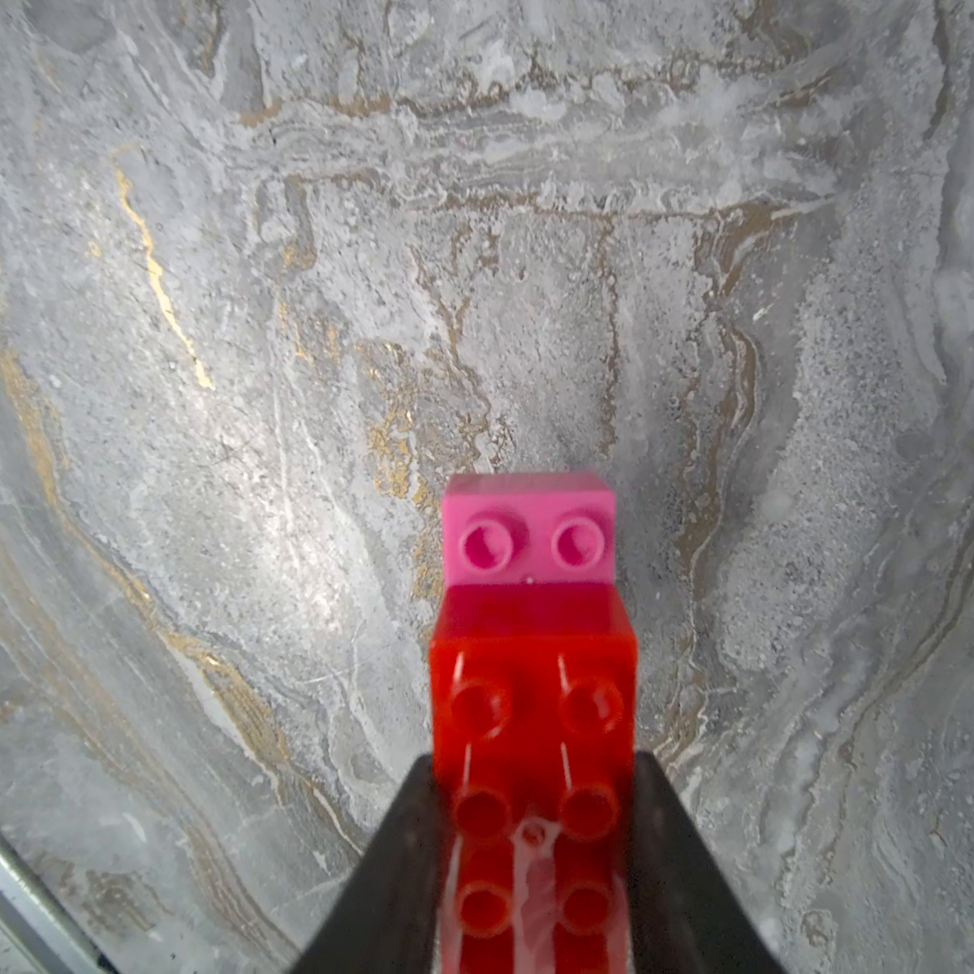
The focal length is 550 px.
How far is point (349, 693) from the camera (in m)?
0.204
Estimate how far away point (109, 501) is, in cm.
17.8
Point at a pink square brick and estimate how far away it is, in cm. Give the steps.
Location: (527, 525)
Edges: (443, 530), (615, 527)
Size in the image = √((615 - 443)² + (530 - 527)²) = 172 px
True size ≈ 2.9 cm
Depth = focal length × true size / size in the image = 550 × 2.9 / 172 = 9.3 cm
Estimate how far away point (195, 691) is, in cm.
19.6
